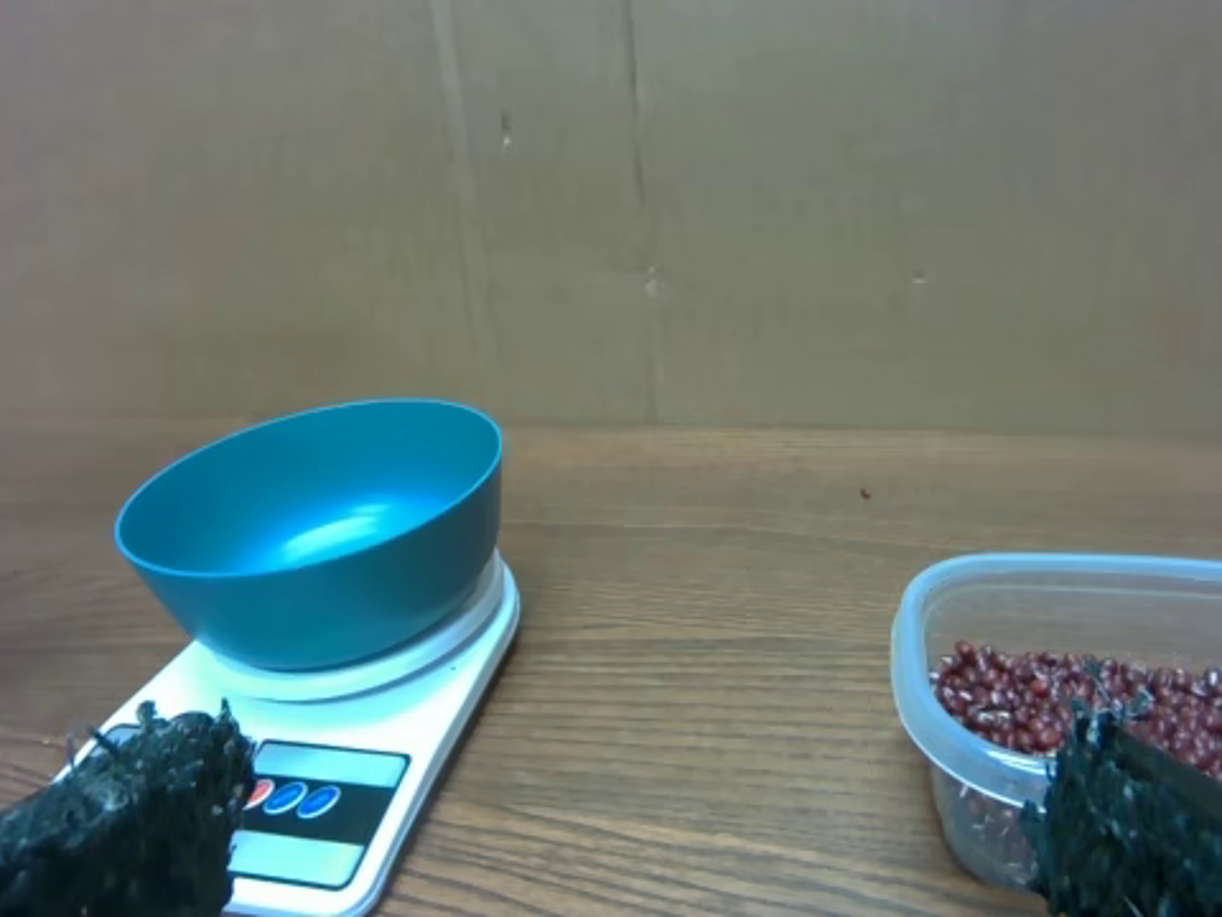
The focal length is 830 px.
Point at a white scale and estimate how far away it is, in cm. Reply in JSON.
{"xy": [355, 727], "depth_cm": 33.6}
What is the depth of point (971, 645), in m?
0.321
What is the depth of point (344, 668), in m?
0.341
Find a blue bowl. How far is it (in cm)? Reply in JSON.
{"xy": [304, 536], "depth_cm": 43.4}
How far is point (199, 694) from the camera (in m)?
0.362
